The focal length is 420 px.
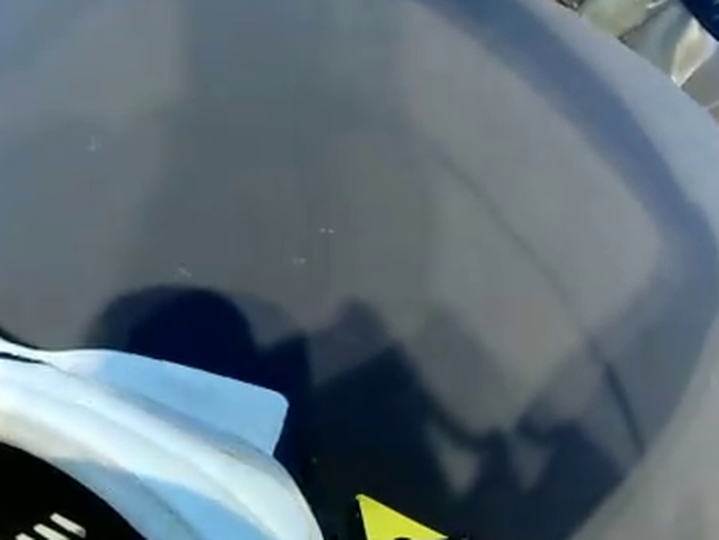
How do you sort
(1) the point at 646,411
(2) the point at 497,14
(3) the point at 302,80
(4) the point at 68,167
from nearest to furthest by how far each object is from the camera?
1. (4) the point at 68,167
2. (3) the point at 302,80
3. (1) the point at 646,411
4. (2) the point at 497,14

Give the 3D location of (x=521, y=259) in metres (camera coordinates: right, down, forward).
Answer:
(0.087, -0.008, 0.215)

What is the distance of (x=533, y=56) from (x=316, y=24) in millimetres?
167

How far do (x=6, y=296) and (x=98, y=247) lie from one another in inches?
1.90

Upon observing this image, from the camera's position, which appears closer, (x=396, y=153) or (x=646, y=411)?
(x=396, y=153)

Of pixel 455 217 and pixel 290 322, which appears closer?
pixel 290 322

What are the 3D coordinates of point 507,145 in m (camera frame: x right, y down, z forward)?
(0.088, -0.076, 0.234)

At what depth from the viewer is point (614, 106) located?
0.981 feet

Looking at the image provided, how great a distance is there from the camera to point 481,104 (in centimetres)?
23.7

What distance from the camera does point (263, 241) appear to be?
0.568 ft

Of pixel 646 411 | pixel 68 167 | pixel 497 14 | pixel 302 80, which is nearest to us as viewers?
pixel 68 167

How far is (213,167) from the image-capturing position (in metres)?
0.17

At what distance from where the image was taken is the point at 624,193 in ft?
0.88

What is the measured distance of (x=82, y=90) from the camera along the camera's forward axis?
0.16 meters

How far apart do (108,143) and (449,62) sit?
0.652 ft

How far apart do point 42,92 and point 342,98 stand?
0.517 feet

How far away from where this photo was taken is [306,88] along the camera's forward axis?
20.0cm

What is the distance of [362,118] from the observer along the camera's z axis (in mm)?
205

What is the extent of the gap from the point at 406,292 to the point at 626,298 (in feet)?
0.55

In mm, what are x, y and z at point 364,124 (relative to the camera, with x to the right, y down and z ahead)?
(4, -74, 205)

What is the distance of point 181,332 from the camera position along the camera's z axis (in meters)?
0.15

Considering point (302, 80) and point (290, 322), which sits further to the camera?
point (302, 80)

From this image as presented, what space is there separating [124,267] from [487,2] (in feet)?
1.04
